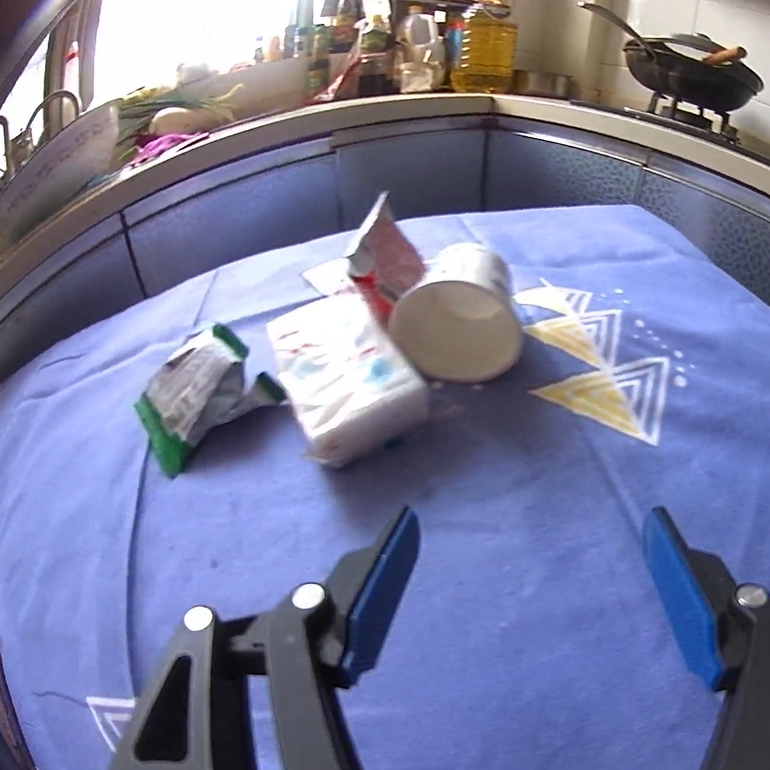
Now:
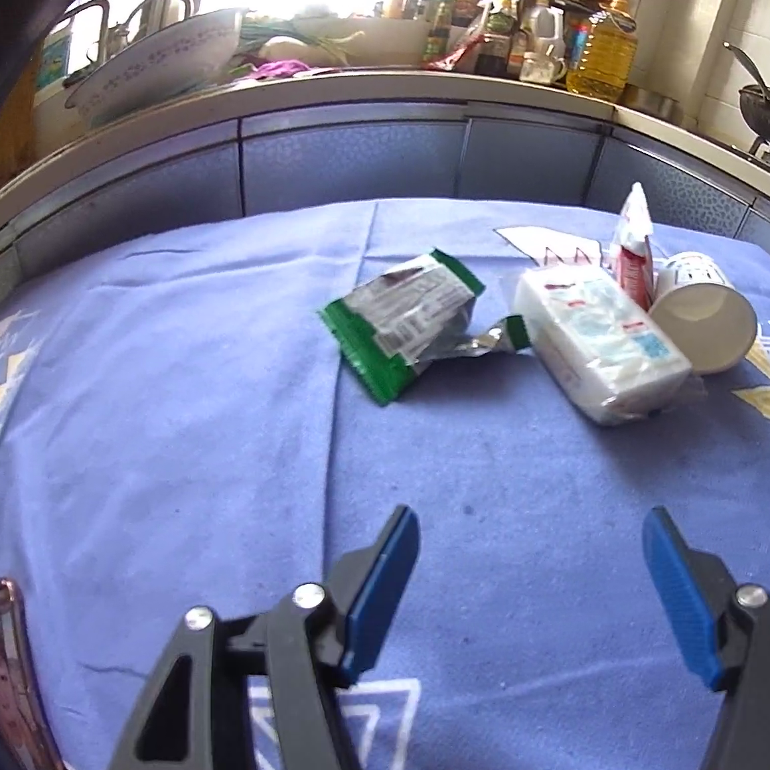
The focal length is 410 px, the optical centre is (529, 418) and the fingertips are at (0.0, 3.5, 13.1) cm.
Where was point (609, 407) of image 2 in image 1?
[321, 451]
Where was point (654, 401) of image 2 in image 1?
[379, 433]
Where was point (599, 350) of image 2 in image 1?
[310, 393]
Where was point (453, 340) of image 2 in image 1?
[230, 405]
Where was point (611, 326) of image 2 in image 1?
[329, 364]
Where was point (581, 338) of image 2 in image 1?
[296, 385]
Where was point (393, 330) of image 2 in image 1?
[172, 412]
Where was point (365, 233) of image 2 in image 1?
[197, 309]
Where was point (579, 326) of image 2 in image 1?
[298, 372]
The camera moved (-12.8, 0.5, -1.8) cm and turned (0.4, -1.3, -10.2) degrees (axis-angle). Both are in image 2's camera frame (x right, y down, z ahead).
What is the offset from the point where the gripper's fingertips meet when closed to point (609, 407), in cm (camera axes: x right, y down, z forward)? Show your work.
In image 1: (321, 451)
Lens distortion: too large to triangulate
Depth by eye: about 18.1 cm
Right of the camera = (x - centre x) * depth / focal length = (609 - 529) * 18.1 / 410 = 3.5 cm
Down from the camera = (y - centre y) * depth / focal length = (407 - 418) * 18.1 / 410 = -0.5 cm
Offset = (right, down, depth) - fingertips = (3.5, -0.5, 18.1) - (0.0, 3.5, 13.1) = (3.5, -4.0, 5.0) cm
Would the fingertips close on that exact spot? no
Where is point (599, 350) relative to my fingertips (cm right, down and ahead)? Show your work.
In image 1: (310, 393)
Lens distortion: too large to triangulate
Depth by eye: about 18.8 cm
Right of the camera = (x - centre x) * depth / focal length = (599 - 529) * 18.8 / 410 = 3.2 cm
Down from the camera = (y - centre y) * depth / focal length = (350 - 418) * 18.8 / 410 = -3.1 cm
Offset = (right, down, depth) - fingertips = (3.2, -3.1, 18.8) - (0.0, 3.5, 13.1) = (3.2, -6.6, 5.7) cm
Would the fingertips close on that exact spot? no
